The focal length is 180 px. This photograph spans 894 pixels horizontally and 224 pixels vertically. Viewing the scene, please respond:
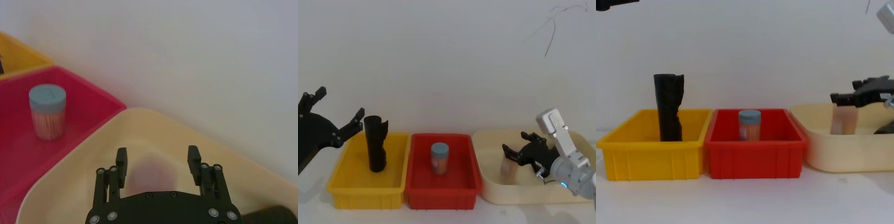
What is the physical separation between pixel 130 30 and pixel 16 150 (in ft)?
0.889

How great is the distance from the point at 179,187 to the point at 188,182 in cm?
1.9

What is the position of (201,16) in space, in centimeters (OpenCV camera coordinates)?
(7.7, -13.4, 25.6)

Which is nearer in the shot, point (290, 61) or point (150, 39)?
point (290, 61)

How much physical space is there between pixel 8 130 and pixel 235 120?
1.265ft

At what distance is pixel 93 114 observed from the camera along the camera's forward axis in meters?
0.375

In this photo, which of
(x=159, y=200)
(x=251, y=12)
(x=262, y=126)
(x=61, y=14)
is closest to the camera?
(x=159, y=200)

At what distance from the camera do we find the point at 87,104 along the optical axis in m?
0.371

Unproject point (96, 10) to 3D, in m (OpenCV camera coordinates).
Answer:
(-0.091, -0.182, 0.324)

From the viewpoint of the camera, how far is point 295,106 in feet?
0.833

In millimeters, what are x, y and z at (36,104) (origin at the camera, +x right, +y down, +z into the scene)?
(-164, -12, 269)

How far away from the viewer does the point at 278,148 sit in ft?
0.962

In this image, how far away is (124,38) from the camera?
32.4cm

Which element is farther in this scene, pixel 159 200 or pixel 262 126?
pixel 262 126

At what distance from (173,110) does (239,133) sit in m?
0.120

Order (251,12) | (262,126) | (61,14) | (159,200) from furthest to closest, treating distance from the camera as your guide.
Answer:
(61,14)
(262,126)
(251,12)
(159,200)

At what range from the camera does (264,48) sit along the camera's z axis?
23.9cm

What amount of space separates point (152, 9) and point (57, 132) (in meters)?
0.254

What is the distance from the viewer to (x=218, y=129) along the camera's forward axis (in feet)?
1.068

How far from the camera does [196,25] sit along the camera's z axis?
0.866ft

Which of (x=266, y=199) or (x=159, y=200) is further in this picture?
(x=266, y=199)

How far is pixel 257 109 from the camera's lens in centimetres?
28.0

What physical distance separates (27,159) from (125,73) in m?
0.221
